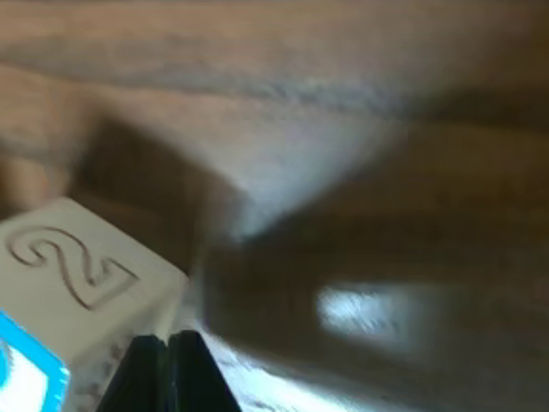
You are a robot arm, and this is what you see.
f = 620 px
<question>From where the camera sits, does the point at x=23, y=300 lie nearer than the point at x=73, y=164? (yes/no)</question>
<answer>yes</answer>
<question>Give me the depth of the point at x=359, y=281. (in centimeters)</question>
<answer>9</answer>
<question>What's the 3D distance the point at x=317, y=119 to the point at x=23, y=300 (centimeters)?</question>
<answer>5</answer>
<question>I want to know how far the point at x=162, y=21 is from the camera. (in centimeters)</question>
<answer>9</answer>
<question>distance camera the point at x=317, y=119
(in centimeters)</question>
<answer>9</answer>
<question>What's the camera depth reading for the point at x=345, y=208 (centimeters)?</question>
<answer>9</answer>
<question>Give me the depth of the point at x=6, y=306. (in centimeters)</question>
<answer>8</answer>
